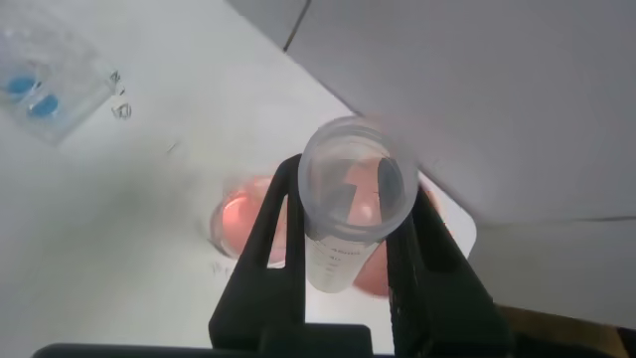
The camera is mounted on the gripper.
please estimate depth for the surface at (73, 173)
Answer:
Its depth is about 31.8 cm.
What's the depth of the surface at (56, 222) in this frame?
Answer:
About 30.5 cm.
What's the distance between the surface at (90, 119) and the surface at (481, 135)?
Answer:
Just about 41.9 cm.
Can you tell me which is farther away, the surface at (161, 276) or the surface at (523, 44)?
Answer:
The surface at (161, 276) is further away.
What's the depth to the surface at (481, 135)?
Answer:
35.7 cm or so.
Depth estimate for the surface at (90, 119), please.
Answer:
About 33.3 cm from the camera.
